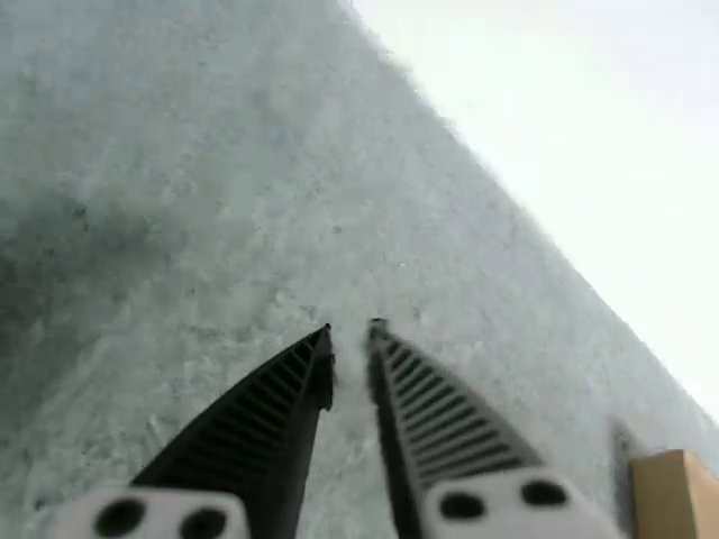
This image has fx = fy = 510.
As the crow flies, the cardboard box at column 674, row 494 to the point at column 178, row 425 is 33.3 centimeters.
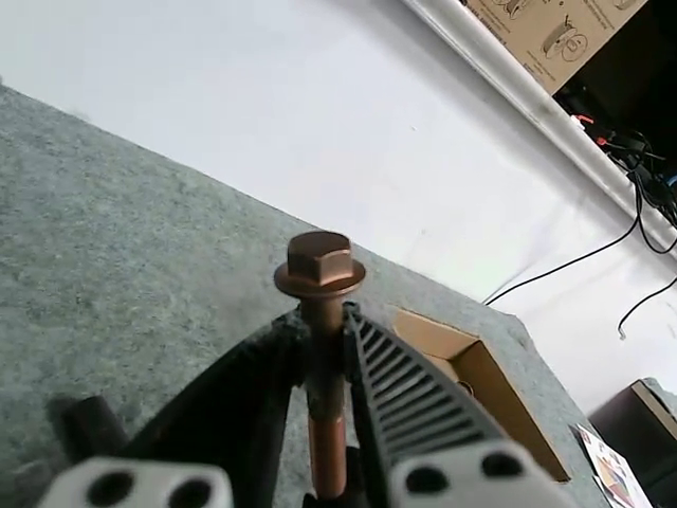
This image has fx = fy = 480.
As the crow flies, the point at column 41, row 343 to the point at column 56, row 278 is 4.2 centimeters.
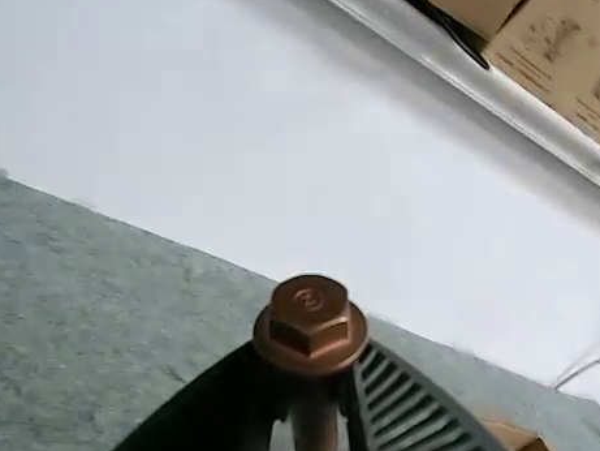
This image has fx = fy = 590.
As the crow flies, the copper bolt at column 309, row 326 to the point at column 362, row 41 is 38.7 centimeters.
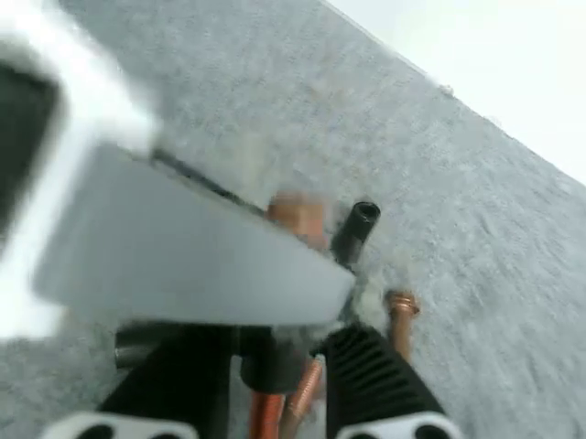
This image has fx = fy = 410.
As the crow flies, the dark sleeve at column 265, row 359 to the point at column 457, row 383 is 15.4 centimeters.
